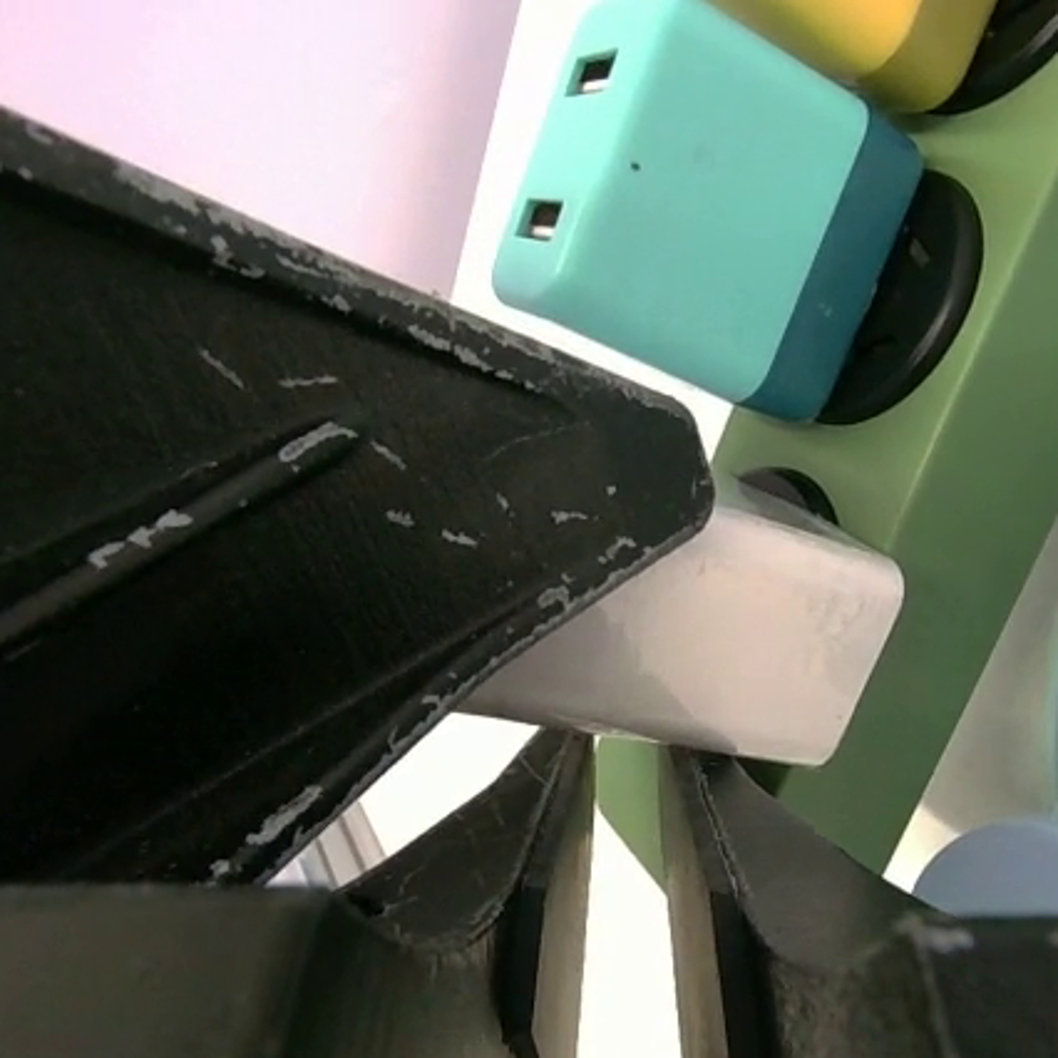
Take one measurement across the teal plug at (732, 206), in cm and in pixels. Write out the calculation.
True span ~ 4.7 cm
Endpoints: (543, 127), (880, 269)
Span in pixels = sqrt((880 - 543)**2 + (269 - 127)**2) = 366 px
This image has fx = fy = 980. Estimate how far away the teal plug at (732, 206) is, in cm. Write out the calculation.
Distance from the camera = focal length * true span / span in pixels = 980 * 4.7 / 366 = 12.6 cm
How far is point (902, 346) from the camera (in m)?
0.128
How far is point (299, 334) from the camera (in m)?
0.070
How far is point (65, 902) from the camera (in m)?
0.035
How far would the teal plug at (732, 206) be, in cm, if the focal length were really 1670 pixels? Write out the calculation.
Distance from the camera = focal length * true span / span in pixels = 1670 * 4.7 / 366 = 21.4 cm
